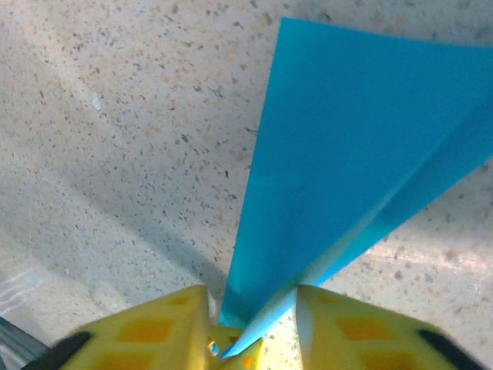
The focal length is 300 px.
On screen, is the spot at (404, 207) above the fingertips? yes
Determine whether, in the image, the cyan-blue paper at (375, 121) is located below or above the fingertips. above
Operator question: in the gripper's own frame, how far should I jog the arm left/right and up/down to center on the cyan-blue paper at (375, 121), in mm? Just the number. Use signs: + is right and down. 41, -48
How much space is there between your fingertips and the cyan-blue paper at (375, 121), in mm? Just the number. 70
